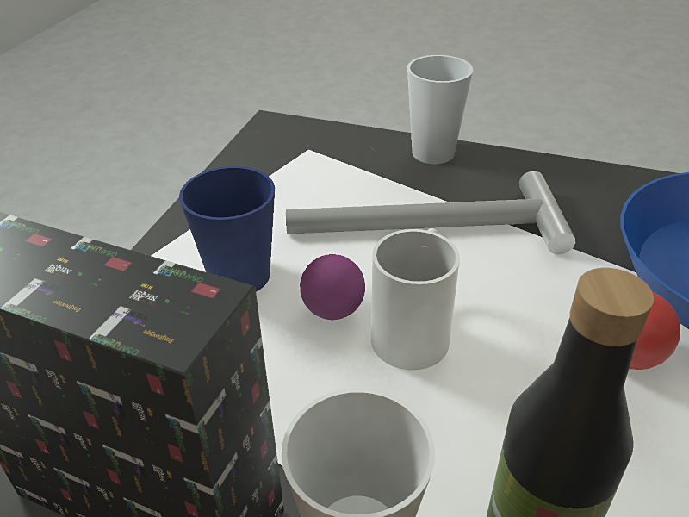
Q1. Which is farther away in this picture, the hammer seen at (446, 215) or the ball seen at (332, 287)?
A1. the hammer

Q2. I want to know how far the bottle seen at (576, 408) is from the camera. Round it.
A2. 30 cm

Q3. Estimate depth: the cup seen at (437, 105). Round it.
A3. 74 cm

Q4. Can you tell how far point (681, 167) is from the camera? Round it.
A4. 251 cm

